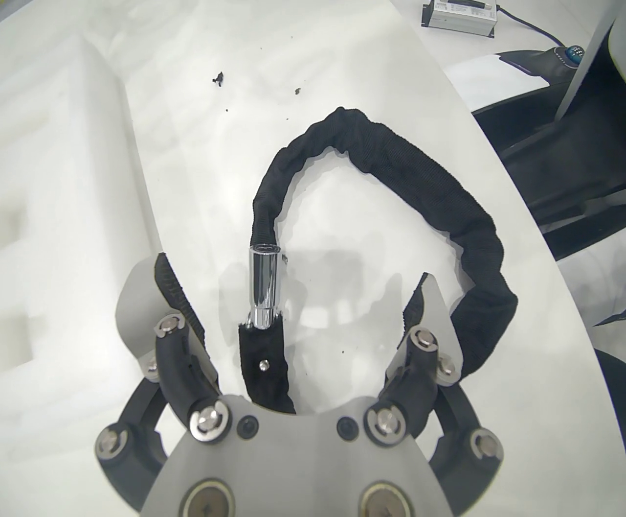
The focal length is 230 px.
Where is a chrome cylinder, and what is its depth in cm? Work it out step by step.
Location: (264, 255)
Edges: (250, 286), (278, 287)
Apparent span = √((278 − 250)² + (287 − 286)²) = 28 px
Actual span ≈ 1.6 cm
Depth = focal length × actual span / apparent span = 230 × 1.6 / 28 = 13.1 cm
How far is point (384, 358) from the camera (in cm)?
15.6
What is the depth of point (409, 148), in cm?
15.3
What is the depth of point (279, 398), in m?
0.143
